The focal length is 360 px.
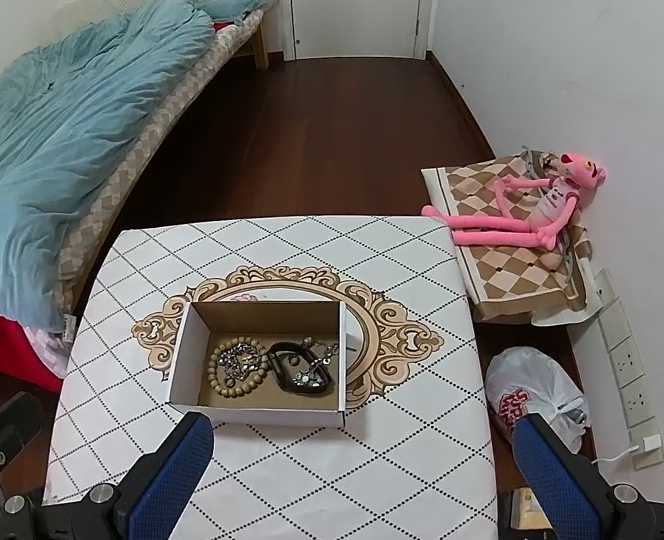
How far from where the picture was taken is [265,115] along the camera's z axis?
5.460ft

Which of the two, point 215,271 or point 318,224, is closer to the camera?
point 215,271

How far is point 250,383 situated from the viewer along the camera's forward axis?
15.31 inches

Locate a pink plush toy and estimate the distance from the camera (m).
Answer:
[535,207], 0.774 m

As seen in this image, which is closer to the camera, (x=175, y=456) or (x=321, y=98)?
(x=175, y=456)

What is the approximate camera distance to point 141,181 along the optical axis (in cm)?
139.8

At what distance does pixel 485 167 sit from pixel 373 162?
1.782 feet

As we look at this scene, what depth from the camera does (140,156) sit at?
783 mm

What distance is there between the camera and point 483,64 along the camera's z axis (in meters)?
1.251

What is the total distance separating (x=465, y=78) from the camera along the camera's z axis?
58.92 inches

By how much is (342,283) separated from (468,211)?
0.526 metres

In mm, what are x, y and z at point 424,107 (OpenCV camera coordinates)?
(448, -838, 1670)

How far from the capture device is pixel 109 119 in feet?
2.198

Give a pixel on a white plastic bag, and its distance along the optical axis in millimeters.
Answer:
(535, 389), 639 millimeters

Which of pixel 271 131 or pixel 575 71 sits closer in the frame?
pixel 575 71

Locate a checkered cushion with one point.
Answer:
[517, 272]

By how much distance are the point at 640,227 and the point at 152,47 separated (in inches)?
58.32

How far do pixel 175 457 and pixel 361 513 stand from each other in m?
0.303

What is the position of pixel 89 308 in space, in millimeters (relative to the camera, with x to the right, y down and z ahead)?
(-387, 48, 477)

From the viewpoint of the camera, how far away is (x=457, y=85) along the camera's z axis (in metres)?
1.657
